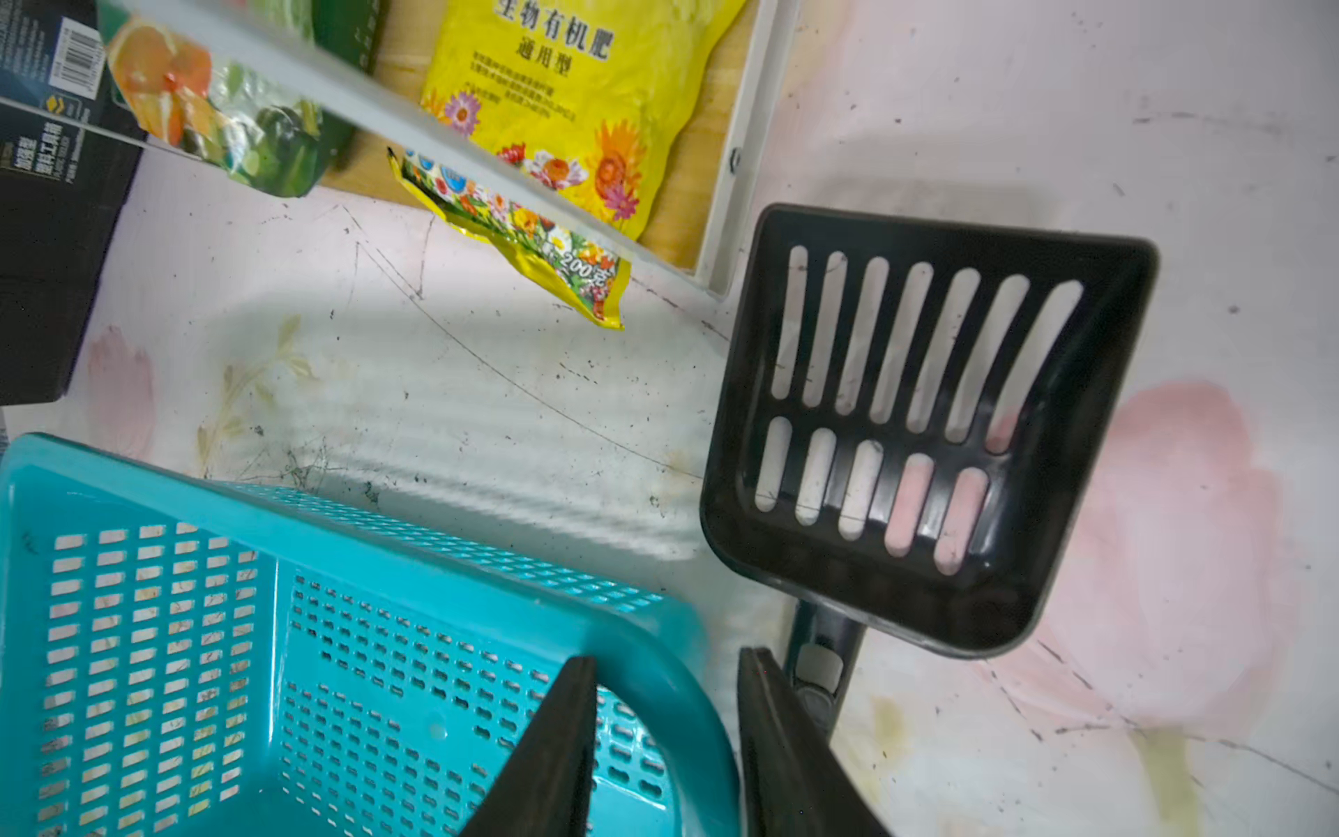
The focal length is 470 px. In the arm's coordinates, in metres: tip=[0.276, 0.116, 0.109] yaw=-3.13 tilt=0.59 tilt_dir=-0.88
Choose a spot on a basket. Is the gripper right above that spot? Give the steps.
Basket: pixel (276, 660)
Spot straight below the gripper: (666, 677)
Error right in the image ≈ -0.283 m
Error up in the image ≈ -0.094 m, ignoring height (the point only appears above the landing spot because of the viewpoint)
Image right, in the arm's axes = (cos(yaw), sin(yaw)) = (cos(-3.13), sin(-3.13)) = (-1.000, -0.012)
Image up, in the arm's axes = (-sin(yaw), cos(yaw)) = (0.012, -1.000)
Move = error right × image right + error up × image up = -0.283 × (-1.000, -0.012) + (-0.094) × (0.012, -1.000) = (0.282, 0.097) m
Goal = tip + move = (0.276, 0.116) + (0.282, 0.097) = (0.558, 0.213) m
Length of the move = √(0.282² + 0.097²) = 0.298 m
Lined up (within 0.02 m)? 0.298 ≥ 0.02, so no
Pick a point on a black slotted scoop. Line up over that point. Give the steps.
Black slotted scoop: pixel (1001, 416)
Spot straight below the gripper: (666, 677)
Error right in the image ≈ 0.078 m
Error up in the image ≈ 0.048 m
Image right, in the arm's axes = (cos(yaw), sin(yaw)) = (cos(-3.13), sin(-3.13)) = (-1.000, -0.012)
Image up, in the arm's axes = (-sin(yaw), cos(yaw)) = (0.012, -1.000)
Move = error right × image right + error up × image up = 0.078 × (-1.000, -0.012) + 0.048 × (0.012, -1.000) = (-0.077, -0.049) m
Goal = tip + move = (0.276, 0.116) + (-0.077, -0.049) = (0.199, 0.067) m
Length of the move = √((-0.077)² + (-0.049)²) = 0.091 m
Lined up before moving (within 0.02 m)? 0.091 ≥ 0.02, so no
